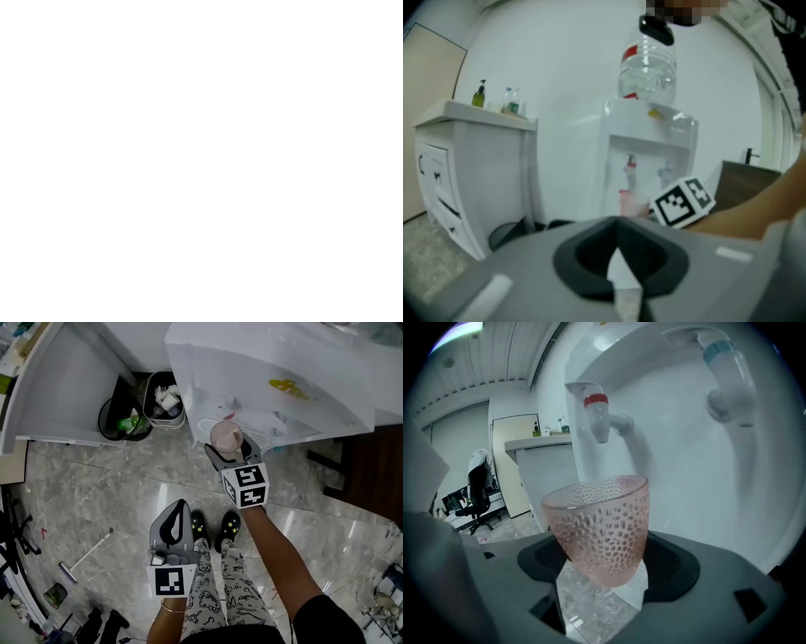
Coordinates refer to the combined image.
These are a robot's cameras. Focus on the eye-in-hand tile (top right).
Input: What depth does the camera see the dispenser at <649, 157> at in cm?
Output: 29.7
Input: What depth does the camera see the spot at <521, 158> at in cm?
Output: 58.5
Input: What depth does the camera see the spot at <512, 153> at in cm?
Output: 50.4
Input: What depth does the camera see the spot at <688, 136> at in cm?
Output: 26.9
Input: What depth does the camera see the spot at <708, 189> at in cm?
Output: 64.7
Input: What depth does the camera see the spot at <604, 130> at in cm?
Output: 27.9
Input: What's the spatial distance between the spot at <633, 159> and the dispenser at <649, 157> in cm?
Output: 4.8
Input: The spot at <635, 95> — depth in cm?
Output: 32.7
